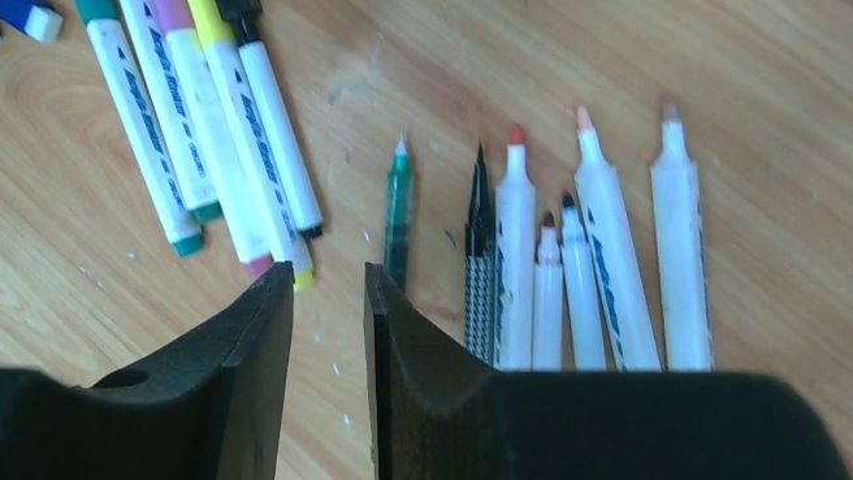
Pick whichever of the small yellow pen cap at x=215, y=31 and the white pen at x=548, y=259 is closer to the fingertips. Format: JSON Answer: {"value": "white pen"}
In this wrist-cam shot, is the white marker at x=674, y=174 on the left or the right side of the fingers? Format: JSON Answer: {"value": "right"}
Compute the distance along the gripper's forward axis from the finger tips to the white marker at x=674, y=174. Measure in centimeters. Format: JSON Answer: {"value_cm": 3}
